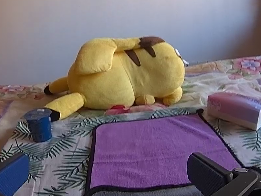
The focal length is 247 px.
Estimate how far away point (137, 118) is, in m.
0.644
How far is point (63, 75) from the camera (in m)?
1.808
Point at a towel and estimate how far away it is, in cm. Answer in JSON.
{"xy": [156, 149], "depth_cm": 48.7}
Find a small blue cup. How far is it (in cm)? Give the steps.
Pixel: (40, 125)
Opposite edges: (28, 126), (51, 124)
Apparent size = sqrt((51 - 28)^2 + (126 - 124)^2) = 23 px
Real size: about 5.5 cm
Depth = focal length * real size / apparent size = 247 * 5.5 / 23 = 59.1 cm
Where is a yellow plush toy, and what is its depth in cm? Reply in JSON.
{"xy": [127, 76], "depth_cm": 75.8}
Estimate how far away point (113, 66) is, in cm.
74.6
